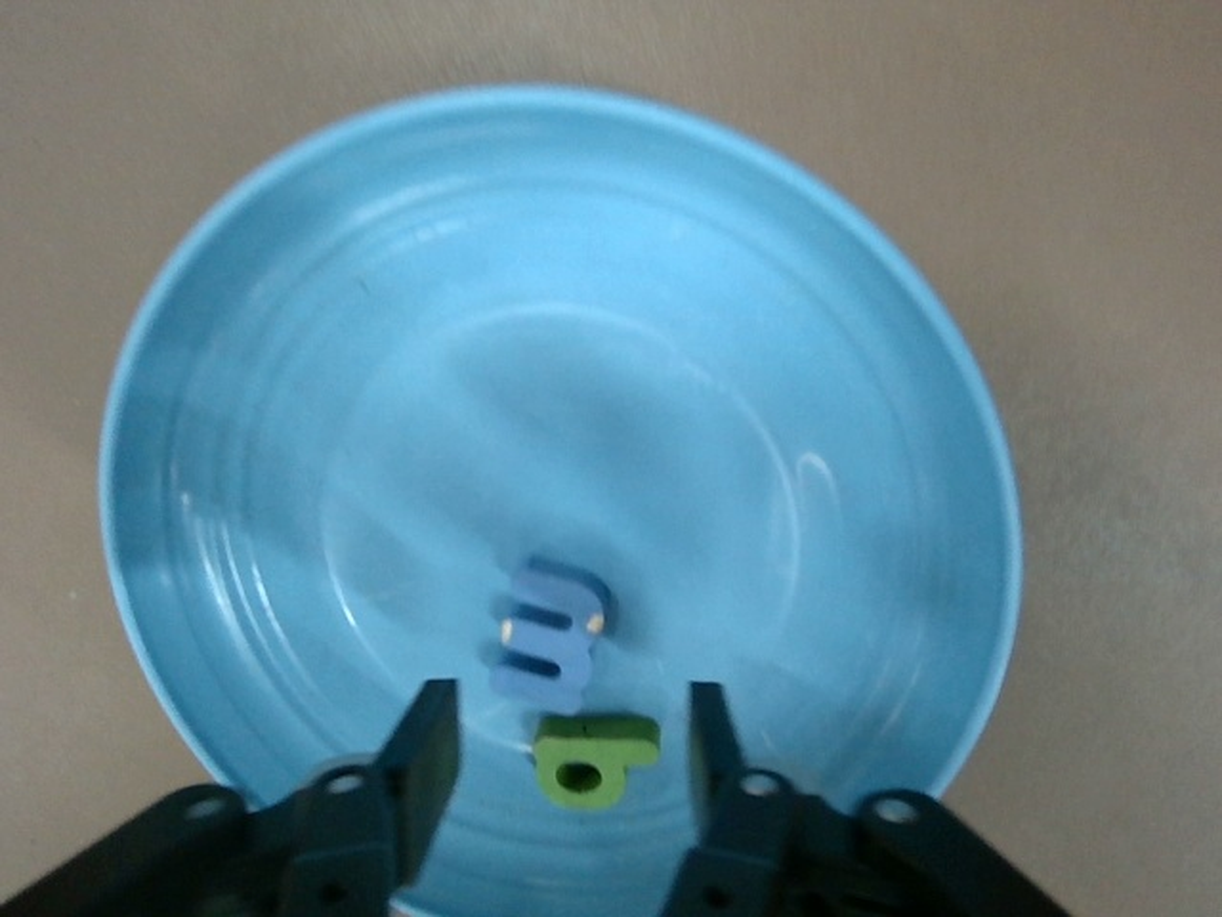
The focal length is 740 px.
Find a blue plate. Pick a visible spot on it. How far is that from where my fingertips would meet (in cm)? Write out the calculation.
Where the fingertips would meet: pixel (570, 746), depth ≈ 16.4 cm
Blue plate: pixel (489, 329), depth ≈ 16.3 cm
Forward = object depth − fingertip depth = 16.3 − 16.4 = -0.1 cm
Right of the fingertips ≈ -1.8 cm
Down from the fingertips ≈ -9.2 cm
Straight-line distance = √(forward² + right² + down²) = √((-0.1)² + (-1.8)² + (-9.2)²) = 9.4 cm
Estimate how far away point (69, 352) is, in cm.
18.2
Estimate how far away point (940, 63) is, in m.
0.14
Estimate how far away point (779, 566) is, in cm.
17.3
